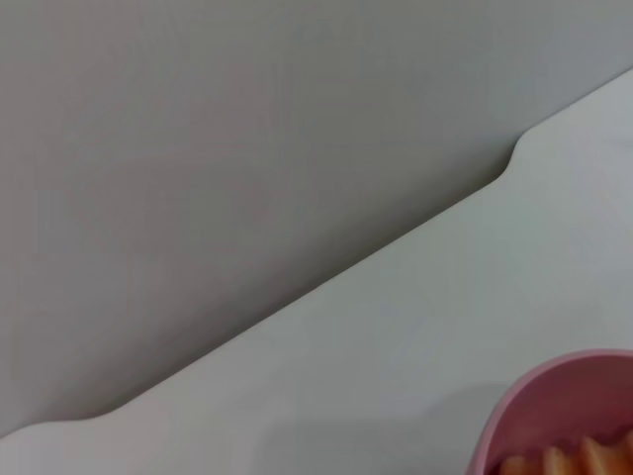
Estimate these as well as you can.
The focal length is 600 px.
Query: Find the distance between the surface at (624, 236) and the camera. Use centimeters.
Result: About 39.8cm
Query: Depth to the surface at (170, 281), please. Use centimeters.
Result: About 35.8cm
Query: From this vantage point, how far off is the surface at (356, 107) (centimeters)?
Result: About 35.4cm
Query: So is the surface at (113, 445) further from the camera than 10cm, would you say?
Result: Yes
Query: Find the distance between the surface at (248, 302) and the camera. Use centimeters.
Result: About 41.1cm
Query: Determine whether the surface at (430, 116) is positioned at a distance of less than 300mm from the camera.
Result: No
